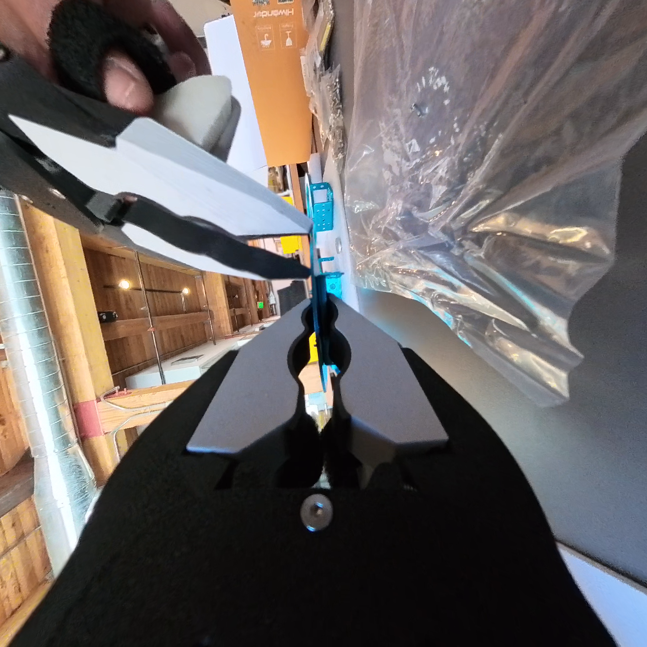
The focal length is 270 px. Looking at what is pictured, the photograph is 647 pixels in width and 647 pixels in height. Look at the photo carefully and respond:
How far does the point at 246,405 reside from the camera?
0.245ft

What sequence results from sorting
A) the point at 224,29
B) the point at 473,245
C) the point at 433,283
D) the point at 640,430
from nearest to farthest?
the point at 640,430 → the point at 473,245 → the point at 433,283 → the point at 224,29

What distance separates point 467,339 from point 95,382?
10.640ft

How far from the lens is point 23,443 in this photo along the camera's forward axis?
7.888 ft

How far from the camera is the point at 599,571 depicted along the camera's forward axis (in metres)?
0.073

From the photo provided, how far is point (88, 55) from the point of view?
3.63 inches

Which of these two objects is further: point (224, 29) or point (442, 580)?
point (224, 29)

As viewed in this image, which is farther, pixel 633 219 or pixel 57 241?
pixel 57 241

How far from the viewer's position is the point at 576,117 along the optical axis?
0.062 m

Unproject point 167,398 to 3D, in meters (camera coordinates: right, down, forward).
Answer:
(-1.439, 0.689, 2.506)

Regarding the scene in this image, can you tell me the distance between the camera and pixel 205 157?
90 millimetres

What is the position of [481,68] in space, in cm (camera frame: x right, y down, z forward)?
(5.0, -8.1, 8.6)

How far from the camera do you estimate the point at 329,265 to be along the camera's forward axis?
45.8 cm

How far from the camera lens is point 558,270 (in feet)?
0.236

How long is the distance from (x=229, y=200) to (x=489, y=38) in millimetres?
94

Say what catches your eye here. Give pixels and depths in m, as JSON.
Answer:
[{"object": "orange box", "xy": [276, 87], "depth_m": 0.362}]

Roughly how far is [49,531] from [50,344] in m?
1.416

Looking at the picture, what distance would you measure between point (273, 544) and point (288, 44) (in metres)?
0.448
